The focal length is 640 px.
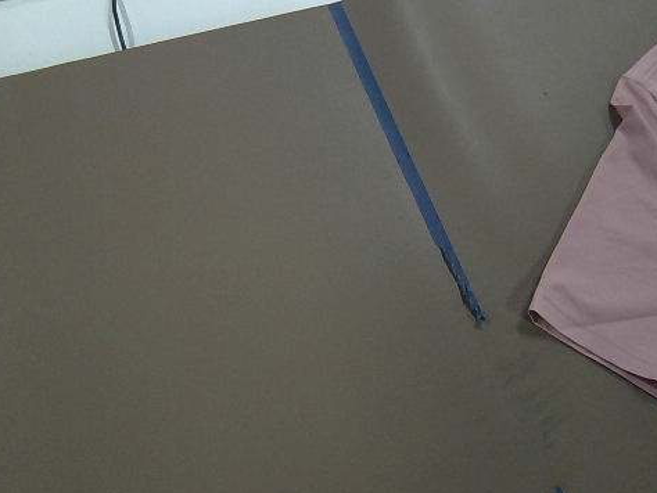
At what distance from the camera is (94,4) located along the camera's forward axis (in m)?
0.574

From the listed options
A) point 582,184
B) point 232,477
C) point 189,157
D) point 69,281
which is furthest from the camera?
point 582,184

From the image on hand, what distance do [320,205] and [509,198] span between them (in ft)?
0.422

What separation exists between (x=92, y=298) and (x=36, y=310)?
0.032 metres

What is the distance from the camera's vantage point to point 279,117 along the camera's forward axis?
439 millimetres

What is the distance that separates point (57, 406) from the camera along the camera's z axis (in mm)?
356

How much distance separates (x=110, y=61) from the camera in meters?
0.438

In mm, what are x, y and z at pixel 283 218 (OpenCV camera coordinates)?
(-29, -18, 413)

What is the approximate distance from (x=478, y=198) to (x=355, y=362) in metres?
0.141

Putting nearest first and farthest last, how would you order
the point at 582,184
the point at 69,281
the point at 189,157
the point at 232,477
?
1. the point at 232,477
2. the point at 69,281
3. the point at 189,157
4. the point at 582,184

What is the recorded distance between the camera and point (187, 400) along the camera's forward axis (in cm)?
36.6

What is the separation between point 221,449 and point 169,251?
0.123 m

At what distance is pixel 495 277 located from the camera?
0.417 meters

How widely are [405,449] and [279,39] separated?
0.952 feet

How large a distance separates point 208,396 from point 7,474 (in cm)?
11.3

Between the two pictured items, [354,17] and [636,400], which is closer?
[636,400]

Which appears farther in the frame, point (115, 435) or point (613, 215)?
point (613, 215)

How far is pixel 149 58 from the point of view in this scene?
1.450 feet

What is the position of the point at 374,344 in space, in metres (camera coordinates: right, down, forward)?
(0.028, 0.060, 0.391)

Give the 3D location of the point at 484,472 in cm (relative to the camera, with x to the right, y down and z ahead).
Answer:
(9.1, 13.2, 37.2)

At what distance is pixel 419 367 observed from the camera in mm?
389

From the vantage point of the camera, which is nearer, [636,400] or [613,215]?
[636,400]

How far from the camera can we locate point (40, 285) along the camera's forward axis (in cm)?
37.8
